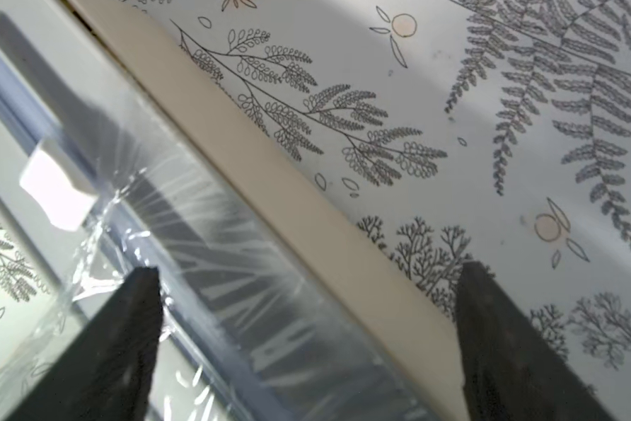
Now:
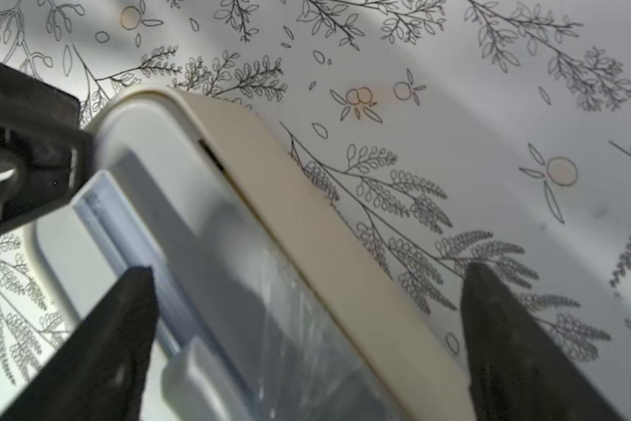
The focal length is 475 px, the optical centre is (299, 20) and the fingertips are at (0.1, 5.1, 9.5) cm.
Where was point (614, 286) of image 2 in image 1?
[448, 112]
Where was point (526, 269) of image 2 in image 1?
[378, 110]
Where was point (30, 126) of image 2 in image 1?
out of view
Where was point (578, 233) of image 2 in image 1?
[418, 73]
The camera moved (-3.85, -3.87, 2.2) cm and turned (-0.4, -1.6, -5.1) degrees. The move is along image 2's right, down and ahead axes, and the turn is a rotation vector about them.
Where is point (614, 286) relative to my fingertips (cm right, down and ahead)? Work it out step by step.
Match in image 1: (448, 112)
Lens distortion: small
Corrected for the turn = (448, 112) rotated by (0.4, 1.6, 5.1) degrees = (454, 123)
Parallax in y = 123 - 286 = -163 px
Pixels from centre = 123 - 20 = 103 px
Depth = (focal length × move down - pixels from centre × move ahead) / parallax = (475 × (-3.87) - 103 × 2.2) / (-163) = (-1838.25 - 226.6) / (-163) = -2064.85 / (-163) = 12.7 cm
Right of the camera ≈ 8.4 cm
Down from the camera ≈ 6.7 cm
Offset = (right, down, depth) - fingertips = (8.4, 6.7, 12.7) - (0.1, 5.1, 9.5) = (8.3, 1.6, 3.2) cm
Would the fingertips close on that exact spot? no
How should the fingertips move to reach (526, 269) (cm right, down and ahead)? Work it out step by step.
Match in image 1: (378, 110)
Lens distortion: small
Corrected for the turn = (378, 110) rotated by (0.4, 1.6, 5.1) degrees = (383, 114)
Parallax in y = 114 - 269 = -155 px
Pixels from centre = 114 - 20 = 94 px
Depth = (focal length × move down - pixels from centre × move ahead) / parallax = (475 × (-3.87) - 94 × 2.2) / (-155) = (-1838.25 - 206.8) / (-155) = -2045.05 / (-155) = 13.2 cm
Right of the camera ≈ 6.3 cm
Down from the camera ≈ 6.5 cm
Offset = (right, down, depth) - fingertips = (6.3, 6.5, 13.2) - (0.1, 5.1, 9.5) = (6.2, 1.4, 3.7) cm
Would the fingertips close on that exact spot? no
